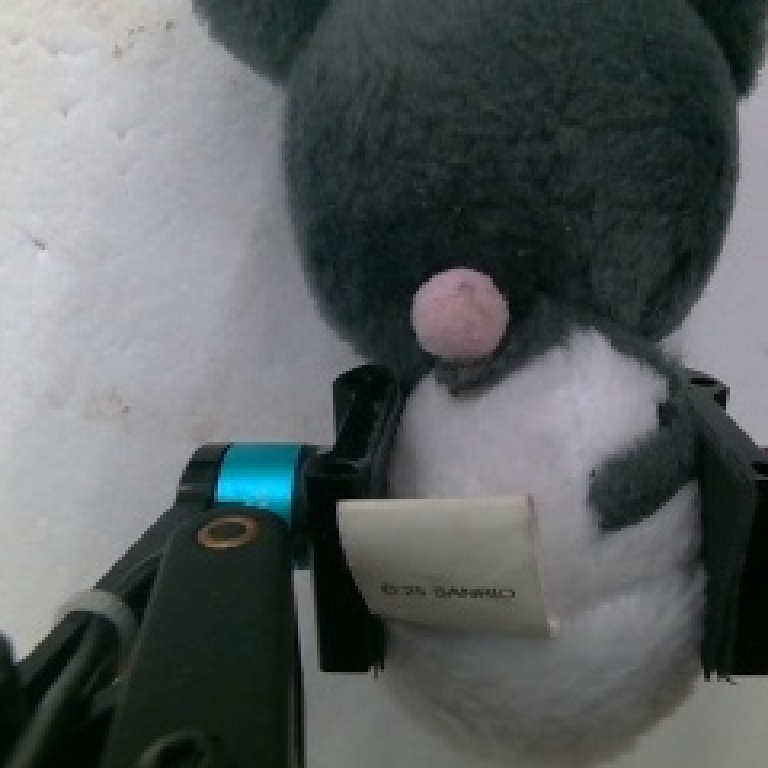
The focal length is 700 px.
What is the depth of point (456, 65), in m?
0.09
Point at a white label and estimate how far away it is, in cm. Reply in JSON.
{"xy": [449, 561], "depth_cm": 7.3}
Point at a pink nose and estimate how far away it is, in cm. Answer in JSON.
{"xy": [465, 312], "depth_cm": 7.4}
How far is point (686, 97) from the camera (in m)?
0.07
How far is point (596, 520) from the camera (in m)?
0.08
